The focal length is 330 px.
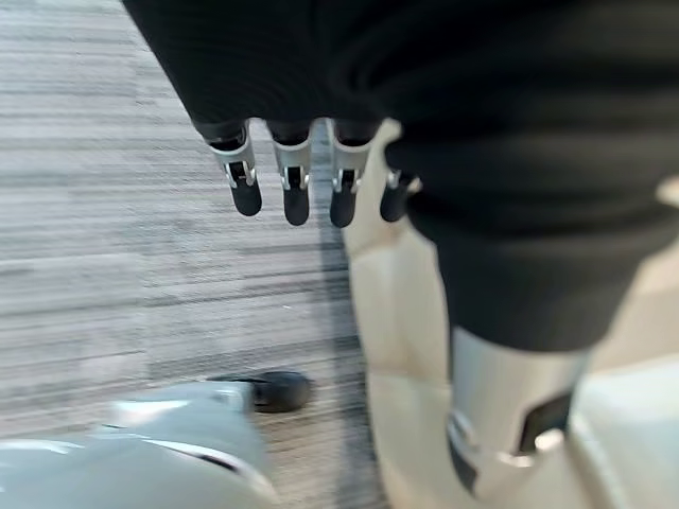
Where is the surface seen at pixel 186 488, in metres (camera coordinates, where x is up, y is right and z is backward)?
(-0.110, -0.082, -0.171)

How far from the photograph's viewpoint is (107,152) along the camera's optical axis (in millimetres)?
578

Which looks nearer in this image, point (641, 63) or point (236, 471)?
point (641, 63)

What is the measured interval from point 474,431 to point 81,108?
778 millimetres

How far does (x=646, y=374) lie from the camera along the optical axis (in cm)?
26.6

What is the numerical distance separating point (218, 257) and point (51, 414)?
0.328m

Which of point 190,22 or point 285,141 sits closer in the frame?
point 190,22

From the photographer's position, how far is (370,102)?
2.42 inches

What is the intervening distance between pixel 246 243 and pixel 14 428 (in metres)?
0.426

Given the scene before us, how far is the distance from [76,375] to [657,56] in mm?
665

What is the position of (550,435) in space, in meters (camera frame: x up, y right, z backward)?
(-0.037, 0.047, -0.077)

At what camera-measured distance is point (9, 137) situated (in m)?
0.542

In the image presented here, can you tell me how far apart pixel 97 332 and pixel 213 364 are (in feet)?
0.595

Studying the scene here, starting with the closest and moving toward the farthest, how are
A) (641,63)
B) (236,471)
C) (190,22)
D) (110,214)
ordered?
(641,63) < (190,22) < (236,471) < (110,214)

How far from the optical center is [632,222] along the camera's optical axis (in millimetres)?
50

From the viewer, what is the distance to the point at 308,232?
63.9 centimetres

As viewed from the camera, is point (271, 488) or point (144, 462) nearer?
point (144, 462)

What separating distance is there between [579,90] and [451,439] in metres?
0.084

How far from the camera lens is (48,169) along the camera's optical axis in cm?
54.8

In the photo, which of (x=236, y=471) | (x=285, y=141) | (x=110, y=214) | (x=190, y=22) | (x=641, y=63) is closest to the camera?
(x=641, y=63)

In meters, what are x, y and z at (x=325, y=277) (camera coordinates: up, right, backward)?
(-0.006, -0.041, -0.630)

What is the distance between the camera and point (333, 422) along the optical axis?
58.4 cm

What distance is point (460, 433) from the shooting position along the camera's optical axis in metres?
0.086
